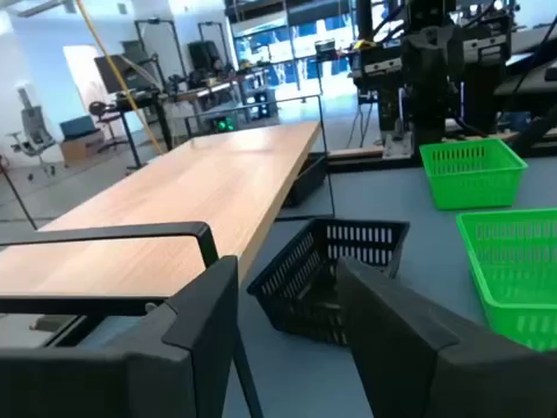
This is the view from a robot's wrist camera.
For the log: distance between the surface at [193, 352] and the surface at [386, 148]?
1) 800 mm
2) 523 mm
1

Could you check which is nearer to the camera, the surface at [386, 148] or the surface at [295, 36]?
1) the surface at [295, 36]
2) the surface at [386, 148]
2

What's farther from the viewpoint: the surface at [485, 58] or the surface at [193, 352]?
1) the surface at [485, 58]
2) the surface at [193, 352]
1

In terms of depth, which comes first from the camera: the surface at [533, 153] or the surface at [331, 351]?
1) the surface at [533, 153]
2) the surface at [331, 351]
2

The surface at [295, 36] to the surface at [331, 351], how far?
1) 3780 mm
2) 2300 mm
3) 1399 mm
1

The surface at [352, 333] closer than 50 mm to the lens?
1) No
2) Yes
1

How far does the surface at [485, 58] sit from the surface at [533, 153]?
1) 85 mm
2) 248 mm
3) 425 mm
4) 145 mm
2

